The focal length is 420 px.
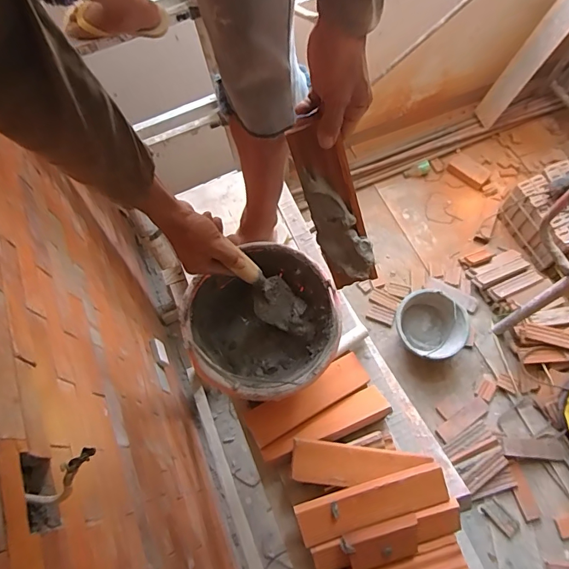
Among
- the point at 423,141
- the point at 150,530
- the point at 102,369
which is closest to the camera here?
the point at 150,530

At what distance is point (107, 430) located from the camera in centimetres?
82.3

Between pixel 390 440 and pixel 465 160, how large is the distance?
6.195ft

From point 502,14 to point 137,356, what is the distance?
2.079 metres

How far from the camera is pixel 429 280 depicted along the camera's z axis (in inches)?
74.76

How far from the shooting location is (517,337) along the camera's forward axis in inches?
67.13

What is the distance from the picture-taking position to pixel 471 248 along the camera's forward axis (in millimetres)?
1981

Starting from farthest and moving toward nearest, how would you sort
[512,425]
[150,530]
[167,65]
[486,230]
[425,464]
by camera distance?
[486,230] > [512,425] > [167,65] > [150,530] > [425,464]

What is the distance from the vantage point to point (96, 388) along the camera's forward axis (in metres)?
0.860

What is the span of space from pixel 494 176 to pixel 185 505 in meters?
2.042

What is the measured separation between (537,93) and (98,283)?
2416 mm

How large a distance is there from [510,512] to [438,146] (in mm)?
1669

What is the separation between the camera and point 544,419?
1.645 meters

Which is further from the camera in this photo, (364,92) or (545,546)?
(545,546)

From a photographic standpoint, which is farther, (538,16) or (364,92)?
(538,16)

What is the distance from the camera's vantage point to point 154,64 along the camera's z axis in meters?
1.343

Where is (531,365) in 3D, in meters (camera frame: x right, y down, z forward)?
(0.986, 0.323, 1.696)

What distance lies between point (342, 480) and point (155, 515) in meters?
0.498

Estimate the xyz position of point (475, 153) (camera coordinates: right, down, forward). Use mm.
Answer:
(1003, -690, 2211)

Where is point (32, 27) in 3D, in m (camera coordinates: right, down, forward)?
(-0.197, -0.201, 0.320)

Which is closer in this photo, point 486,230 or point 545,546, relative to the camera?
point 545,546

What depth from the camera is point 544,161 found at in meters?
2.150

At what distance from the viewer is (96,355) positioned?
0.932 m
